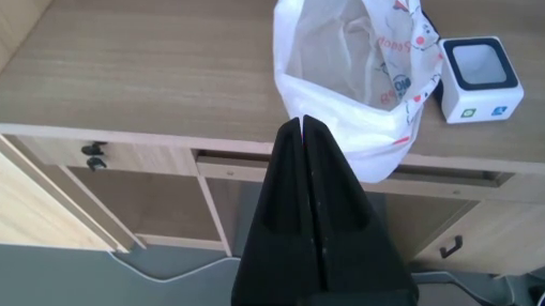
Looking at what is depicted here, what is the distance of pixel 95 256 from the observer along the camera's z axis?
1.126 meters

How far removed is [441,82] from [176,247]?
3.057 feet

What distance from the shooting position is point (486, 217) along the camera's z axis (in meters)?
0.679

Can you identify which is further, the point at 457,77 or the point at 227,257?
the point at 227,257

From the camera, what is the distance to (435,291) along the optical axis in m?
1.053

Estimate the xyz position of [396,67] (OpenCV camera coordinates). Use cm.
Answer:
(19.4, -13.2, 55.1)

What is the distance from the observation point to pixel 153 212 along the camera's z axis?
1059 mm

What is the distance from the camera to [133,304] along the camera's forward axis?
3.434ft

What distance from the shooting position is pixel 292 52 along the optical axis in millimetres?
534

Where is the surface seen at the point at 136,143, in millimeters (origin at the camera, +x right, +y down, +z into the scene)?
(-209, -14, 542)

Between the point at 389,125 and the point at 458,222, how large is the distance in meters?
0.414

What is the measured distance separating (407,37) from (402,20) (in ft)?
0.095

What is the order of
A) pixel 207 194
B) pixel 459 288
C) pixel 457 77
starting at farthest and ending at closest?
pixel 459 288 → pixel 207 194 → pixel 457 77

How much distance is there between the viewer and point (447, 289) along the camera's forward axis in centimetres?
105.9

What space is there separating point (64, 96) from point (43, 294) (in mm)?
825

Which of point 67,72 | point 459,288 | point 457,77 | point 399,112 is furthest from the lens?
point 459,288

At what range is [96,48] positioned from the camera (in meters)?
0.587

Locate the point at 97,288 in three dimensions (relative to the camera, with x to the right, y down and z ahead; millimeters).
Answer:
(-527, 410, 1070)

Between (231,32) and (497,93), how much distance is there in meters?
0.421

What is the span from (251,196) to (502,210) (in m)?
0.742

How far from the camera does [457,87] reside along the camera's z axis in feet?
1.586

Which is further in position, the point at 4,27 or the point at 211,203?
the point at 211,203
